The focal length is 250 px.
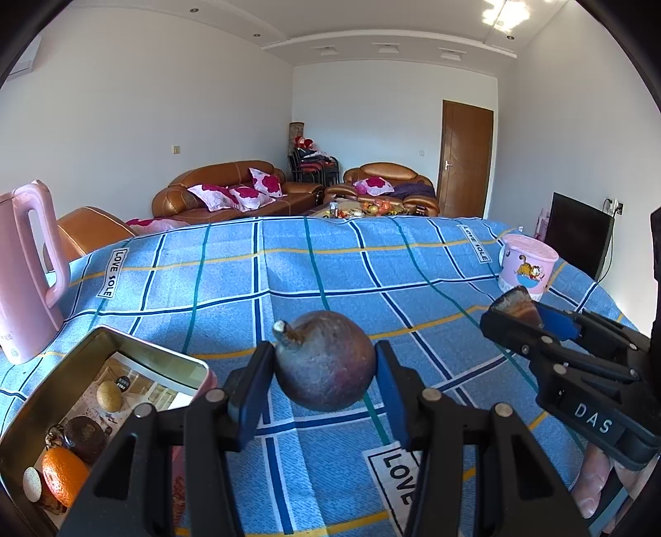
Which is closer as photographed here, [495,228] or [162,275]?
[162,275]

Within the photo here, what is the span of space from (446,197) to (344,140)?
1933 millimetres

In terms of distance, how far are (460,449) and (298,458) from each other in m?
0.12

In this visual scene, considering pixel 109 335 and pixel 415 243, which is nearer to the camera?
pixel 109 335

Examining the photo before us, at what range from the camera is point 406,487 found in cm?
11.3

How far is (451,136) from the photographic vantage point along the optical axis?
3142mm

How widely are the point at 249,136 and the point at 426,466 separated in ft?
12.41

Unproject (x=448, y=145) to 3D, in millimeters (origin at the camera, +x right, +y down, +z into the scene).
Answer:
(1993, -2182, 3235)

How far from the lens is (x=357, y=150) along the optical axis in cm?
374.5

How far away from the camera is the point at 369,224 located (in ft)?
1.32

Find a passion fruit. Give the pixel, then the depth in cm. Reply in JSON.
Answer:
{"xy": [325, 363], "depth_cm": 9.7}

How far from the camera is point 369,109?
3.37 metres

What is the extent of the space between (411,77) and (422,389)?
4.57 m

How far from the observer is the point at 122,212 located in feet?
5.50

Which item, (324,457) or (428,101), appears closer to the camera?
(324,457)

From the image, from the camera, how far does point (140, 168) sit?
1.73m

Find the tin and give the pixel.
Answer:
(50,397)

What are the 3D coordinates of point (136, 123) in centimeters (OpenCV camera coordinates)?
(-171.3, -146.5, 148.9)

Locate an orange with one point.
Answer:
[64,475]

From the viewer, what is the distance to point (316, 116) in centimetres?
369.3
